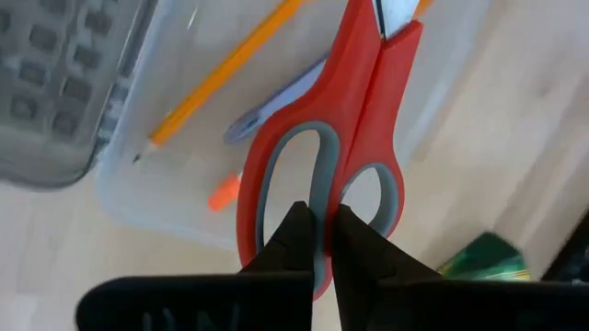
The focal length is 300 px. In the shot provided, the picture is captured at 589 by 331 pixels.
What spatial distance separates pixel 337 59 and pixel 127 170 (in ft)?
0.436

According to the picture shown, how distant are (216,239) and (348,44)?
14.6 cm

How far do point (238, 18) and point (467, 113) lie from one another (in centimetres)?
16.7

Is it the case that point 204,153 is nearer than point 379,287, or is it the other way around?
point 379,287

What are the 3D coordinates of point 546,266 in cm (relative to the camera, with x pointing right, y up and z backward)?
(23.9, -9.4, -28.3)

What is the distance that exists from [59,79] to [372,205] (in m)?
0.194

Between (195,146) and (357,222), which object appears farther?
(195,146)

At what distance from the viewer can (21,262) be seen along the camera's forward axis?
0.162 metres

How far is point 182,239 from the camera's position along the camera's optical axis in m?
0.182

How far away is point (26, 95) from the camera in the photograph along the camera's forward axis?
13.9 centimetres

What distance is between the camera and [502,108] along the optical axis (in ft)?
0.717

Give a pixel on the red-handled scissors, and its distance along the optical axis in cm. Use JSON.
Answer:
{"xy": [345, 138], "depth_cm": 9.2}

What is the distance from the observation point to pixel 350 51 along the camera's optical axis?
3.34 inches

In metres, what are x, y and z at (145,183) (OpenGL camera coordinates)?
(-0.085, -0.009, -0.167)

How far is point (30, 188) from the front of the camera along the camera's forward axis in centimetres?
15.3

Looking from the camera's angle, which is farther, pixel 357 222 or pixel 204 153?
pixel 204 153

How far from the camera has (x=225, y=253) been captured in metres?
0.191

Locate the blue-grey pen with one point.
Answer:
[275,106]

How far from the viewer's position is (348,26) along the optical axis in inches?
3.29
